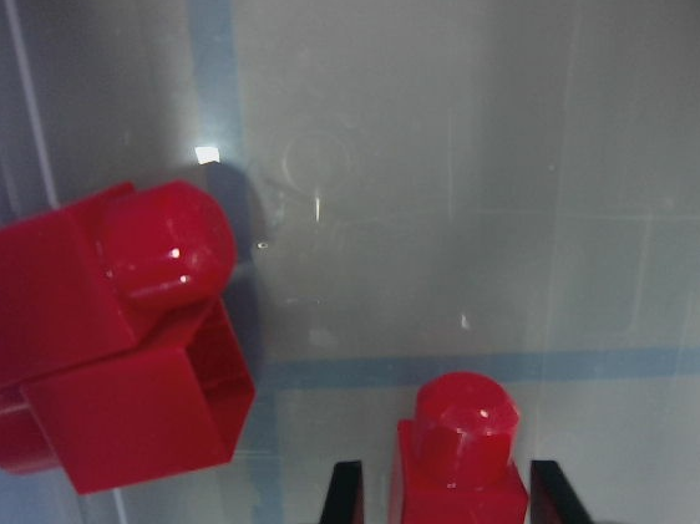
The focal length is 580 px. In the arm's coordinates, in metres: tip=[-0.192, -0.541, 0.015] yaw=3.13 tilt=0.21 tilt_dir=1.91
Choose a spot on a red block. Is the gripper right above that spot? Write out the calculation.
Red block: at (127, 387)
Spot straight below the gripper: (445, 494)
Error right in the picture ~ -0.072 m
Error up in the picture ~ 0.047 m
Picture right, in the arm's axes = (cos(yaw), sin(yaw)) = (cos(3.13), sin(3.13)) = (-1.000, 0.012)
Picture up, in the arm's axes = (-sin(yaw), cos(yaw)) = (-0.012, -1.000)
Move = error right * picture right + error up * picture up = -0.072 * (-1.000, 0.012) + 0.047 * (-0.012, -1.000) = (0.071, -0.048) m
Target = tip + move = (-0.192, -0.541) + (0.071, -0.048) = (-0.121, -0.589) m
Length of the move = sqrt(0.071**2 + (-0.048)**2) = 0.086 m
Lined up (within 0.02 m)? 0.086 >= 0.02, so no
